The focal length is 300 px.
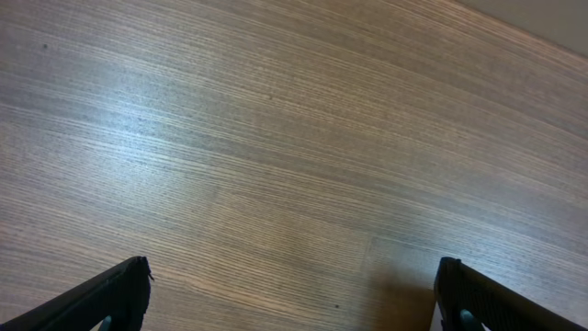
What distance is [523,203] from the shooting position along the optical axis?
337 mm

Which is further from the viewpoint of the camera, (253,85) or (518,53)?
(518,53)

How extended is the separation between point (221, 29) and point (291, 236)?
0.220 m

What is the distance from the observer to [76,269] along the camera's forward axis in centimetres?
26.8

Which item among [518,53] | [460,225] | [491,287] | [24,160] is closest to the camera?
[491,287]

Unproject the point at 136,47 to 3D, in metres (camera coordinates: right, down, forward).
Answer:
(-0.155, -0.116, 0.288)

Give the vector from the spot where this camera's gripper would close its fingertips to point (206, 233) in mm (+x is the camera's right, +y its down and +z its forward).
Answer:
(-85, 31, 192)

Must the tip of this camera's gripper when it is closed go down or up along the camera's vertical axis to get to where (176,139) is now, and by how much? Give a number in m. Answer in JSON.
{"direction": "up", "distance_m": 0.060}

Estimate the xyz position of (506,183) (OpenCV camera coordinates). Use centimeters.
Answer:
(24.0, 1.9, 33.6)

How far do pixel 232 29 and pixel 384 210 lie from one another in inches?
9.56

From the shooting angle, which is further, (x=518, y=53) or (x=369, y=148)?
(x=518, y=53)

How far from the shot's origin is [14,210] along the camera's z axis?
0.265 m

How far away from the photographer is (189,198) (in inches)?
11.29

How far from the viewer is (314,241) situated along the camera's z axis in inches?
11.85

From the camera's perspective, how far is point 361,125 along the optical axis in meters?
0.316

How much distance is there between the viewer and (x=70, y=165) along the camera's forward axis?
0.273 m

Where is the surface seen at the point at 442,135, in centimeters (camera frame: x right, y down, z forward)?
(16.2, -3.4, 32.8)

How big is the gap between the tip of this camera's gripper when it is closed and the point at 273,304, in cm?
22.2

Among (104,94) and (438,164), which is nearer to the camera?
(104,94)

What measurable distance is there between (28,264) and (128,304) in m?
0.267

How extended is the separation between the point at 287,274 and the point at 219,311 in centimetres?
7.3

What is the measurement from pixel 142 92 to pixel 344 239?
0.808 ft

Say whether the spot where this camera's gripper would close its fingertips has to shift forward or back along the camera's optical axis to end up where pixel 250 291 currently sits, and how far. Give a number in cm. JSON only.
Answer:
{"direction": "forward", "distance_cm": 19.4}

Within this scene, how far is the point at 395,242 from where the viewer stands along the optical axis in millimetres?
313

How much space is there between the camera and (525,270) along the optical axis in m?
0.333

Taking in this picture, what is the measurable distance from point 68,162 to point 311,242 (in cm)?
24.2

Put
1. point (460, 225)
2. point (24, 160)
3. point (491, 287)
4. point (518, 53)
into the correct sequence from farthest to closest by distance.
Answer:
point (518, 53) > point (460, 225) > point (24, 160) > point (491, 287)
